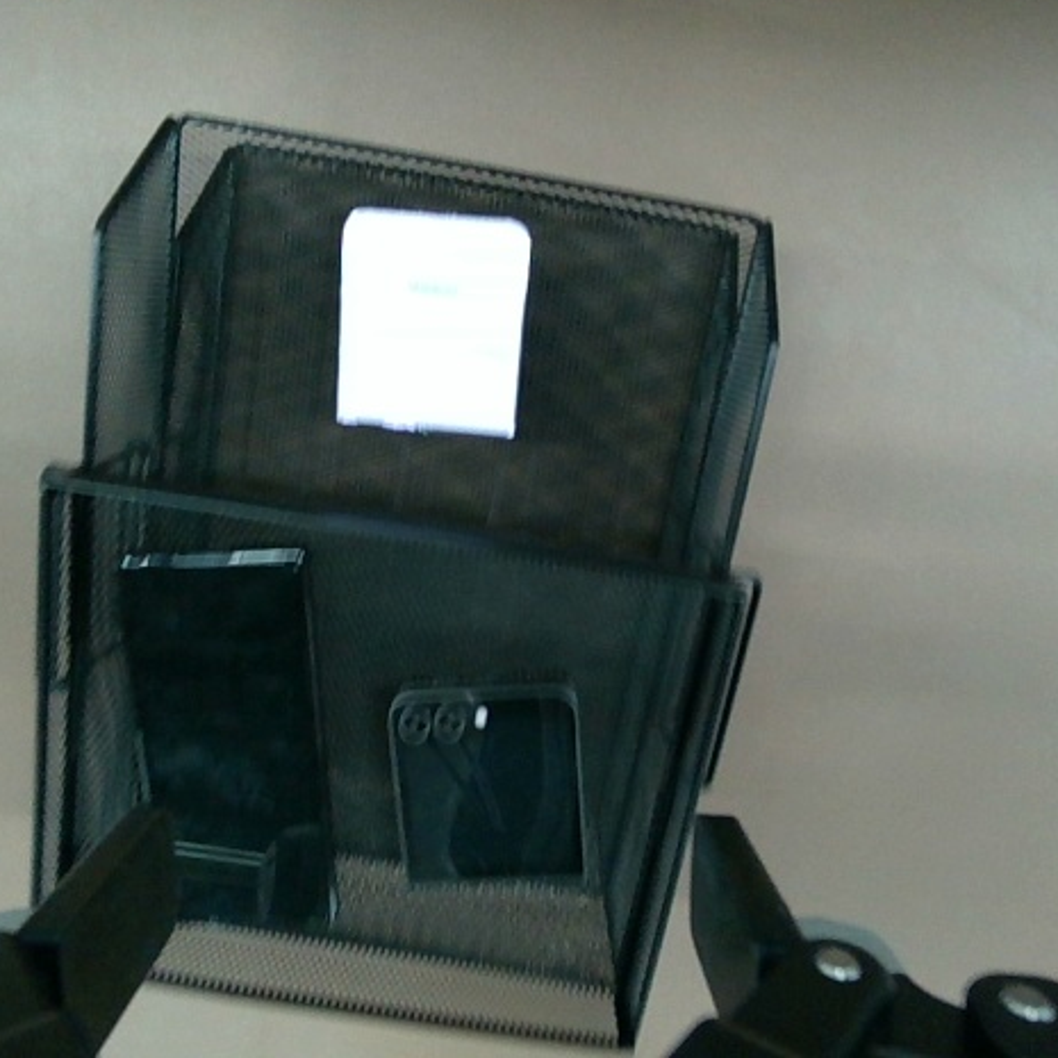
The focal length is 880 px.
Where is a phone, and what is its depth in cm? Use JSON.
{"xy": [217, 624], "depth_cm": 36.1}
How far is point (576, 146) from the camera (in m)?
0.412
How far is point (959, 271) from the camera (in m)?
0.421
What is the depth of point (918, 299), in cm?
42.4
